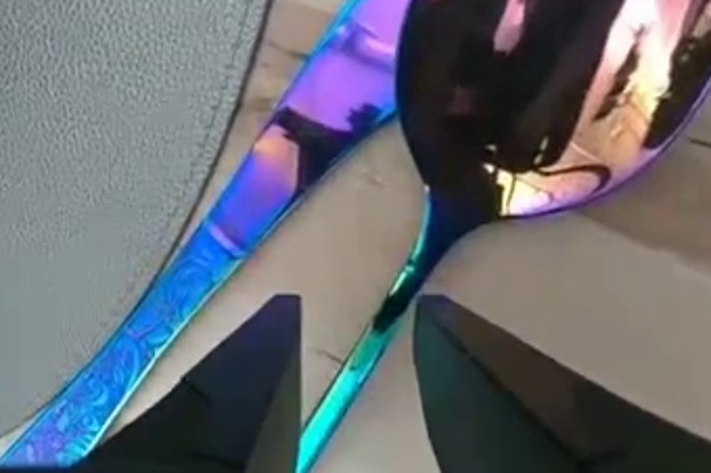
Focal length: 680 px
What forward distance along the gripper's axis separates the fingertips from the blue knife at (243,245)? (Unit: centimetres)
2.7 cm
Sideways and up-down adjustment to point the claw at the blue knife at (243,245)? (Unit: centimetres)
left by 2.0 cm, then up by 0.1 cm
Does the spoon at (571,21) lie left or right of the jaws?
right
Up-down offset from the TCP line to the spoon at (571,21), per the wrist camera? (Unit: centimetres)
up by 4.6 cm
